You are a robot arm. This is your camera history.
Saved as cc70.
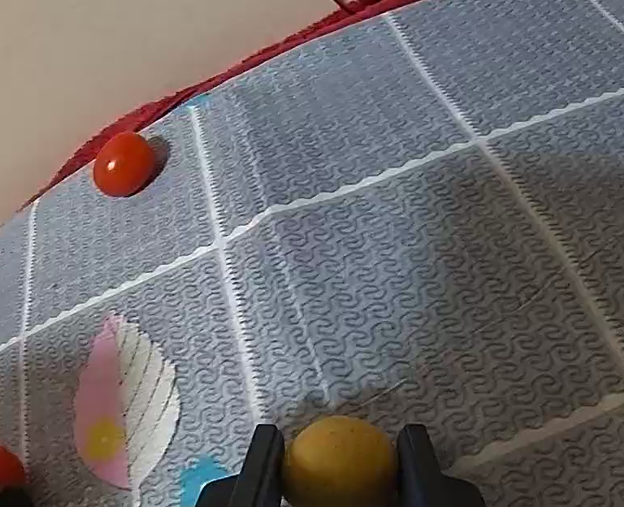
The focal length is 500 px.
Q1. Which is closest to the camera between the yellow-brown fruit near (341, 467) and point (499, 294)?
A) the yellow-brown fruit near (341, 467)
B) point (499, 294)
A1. A

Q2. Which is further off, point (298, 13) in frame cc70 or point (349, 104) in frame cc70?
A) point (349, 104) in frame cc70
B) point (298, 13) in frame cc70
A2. B

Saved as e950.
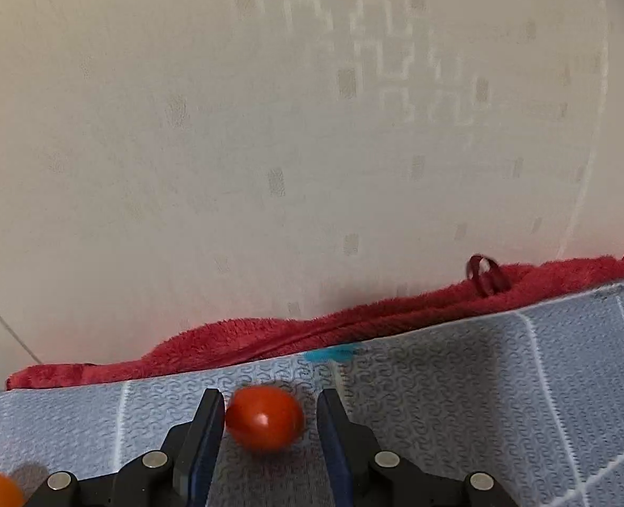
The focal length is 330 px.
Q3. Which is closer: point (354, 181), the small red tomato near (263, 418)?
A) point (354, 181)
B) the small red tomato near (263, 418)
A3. B

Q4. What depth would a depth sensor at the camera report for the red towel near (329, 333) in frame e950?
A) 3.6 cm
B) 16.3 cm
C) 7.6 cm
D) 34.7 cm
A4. B

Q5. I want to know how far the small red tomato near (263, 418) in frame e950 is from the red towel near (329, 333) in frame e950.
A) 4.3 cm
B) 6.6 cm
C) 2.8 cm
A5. B

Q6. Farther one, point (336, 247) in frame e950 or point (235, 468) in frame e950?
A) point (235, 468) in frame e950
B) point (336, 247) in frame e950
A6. B

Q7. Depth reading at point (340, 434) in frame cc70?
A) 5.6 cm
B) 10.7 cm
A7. B

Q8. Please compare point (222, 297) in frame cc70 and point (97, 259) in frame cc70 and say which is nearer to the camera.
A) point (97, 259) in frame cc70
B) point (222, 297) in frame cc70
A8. B

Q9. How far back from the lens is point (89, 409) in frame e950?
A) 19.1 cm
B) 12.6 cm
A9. B

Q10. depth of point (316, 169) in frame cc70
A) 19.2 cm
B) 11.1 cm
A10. A

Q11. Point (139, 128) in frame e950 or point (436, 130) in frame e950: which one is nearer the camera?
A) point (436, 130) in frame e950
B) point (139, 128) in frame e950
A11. B

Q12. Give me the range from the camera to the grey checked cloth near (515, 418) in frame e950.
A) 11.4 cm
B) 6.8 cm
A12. A

